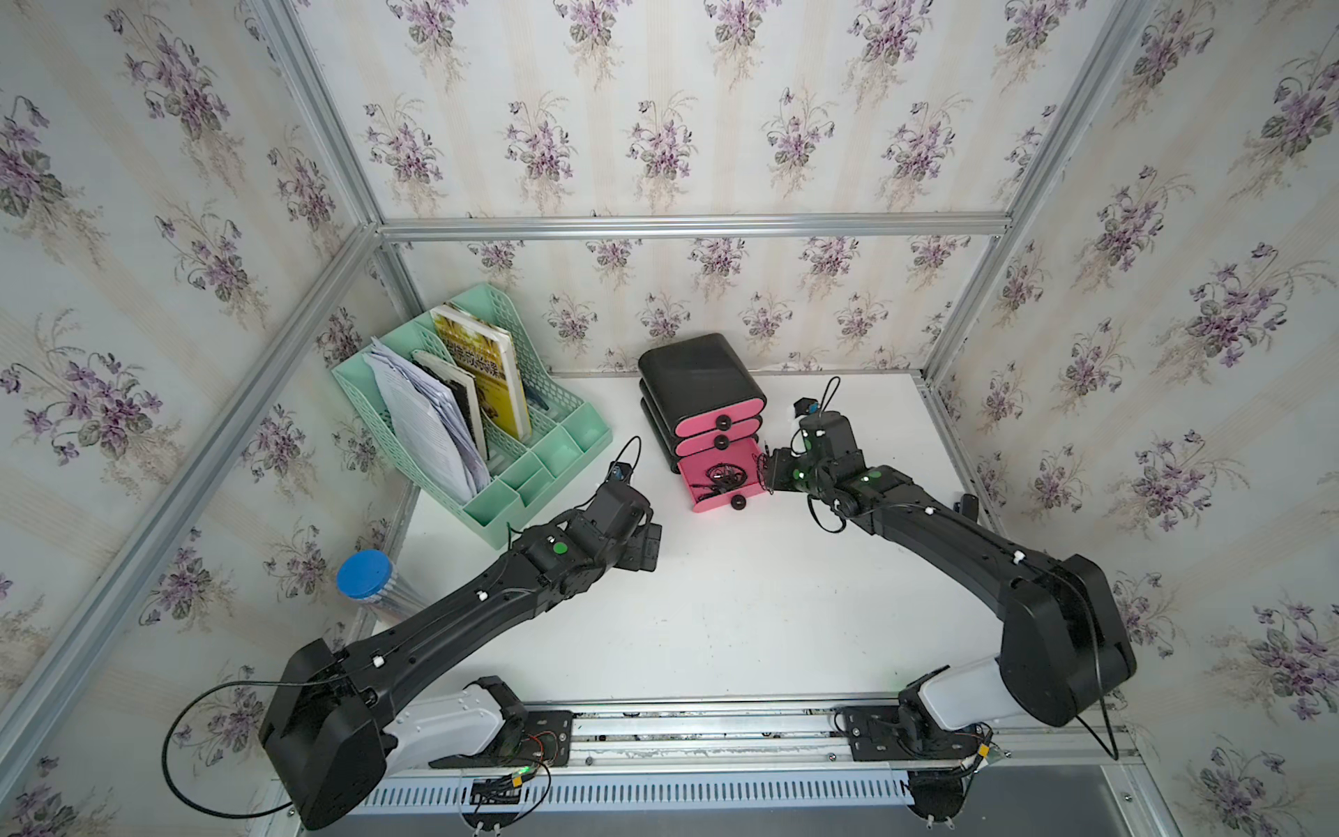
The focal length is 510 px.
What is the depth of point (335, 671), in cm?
42.0
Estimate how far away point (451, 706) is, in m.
0.579
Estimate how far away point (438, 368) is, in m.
0.949
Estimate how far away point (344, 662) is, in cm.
42.0
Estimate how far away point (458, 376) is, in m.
0.932
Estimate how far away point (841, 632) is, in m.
0.853
